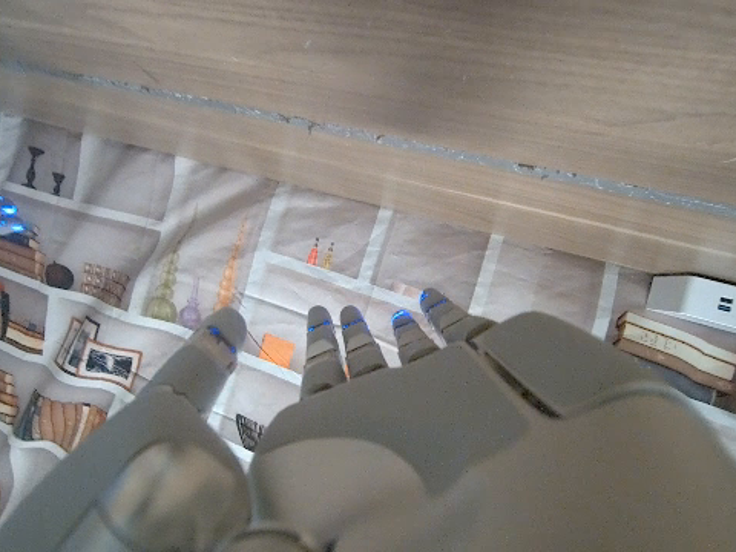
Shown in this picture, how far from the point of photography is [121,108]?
0.40 metres

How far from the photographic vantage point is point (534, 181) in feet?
0.87

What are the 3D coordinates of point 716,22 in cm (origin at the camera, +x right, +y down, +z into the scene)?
(10.3, -6.9, 10.5)

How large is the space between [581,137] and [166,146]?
23.39 inches

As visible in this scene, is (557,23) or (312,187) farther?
(312,187)

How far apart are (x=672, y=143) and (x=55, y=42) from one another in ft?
1.32

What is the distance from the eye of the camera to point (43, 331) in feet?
2.26

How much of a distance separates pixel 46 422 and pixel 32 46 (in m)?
0.69

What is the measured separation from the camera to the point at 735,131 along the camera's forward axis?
0.15m

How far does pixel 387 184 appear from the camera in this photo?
1.298ft

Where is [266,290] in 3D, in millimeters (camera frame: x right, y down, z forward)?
(-168, 22, 565)

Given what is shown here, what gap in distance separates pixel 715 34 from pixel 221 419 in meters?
0.65

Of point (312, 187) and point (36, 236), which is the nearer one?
point (312, 187)

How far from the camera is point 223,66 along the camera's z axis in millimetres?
223

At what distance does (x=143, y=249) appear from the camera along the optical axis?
638 mm

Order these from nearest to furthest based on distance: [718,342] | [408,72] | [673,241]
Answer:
[408,72]
[673,241]
[718,342]

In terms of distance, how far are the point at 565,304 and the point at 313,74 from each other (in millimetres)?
443

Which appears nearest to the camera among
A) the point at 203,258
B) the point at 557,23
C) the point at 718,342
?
the point at 557,23

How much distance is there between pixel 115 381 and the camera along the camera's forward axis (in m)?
0.63

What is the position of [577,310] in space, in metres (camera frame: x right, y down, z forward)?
(0.291, 0.044, 0.482)

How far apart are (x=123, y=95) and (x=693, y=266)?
61.6 centimetres

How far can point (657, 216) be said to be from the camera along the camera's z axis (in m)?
0.27

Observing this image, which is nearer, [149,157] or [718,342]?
[718,342]
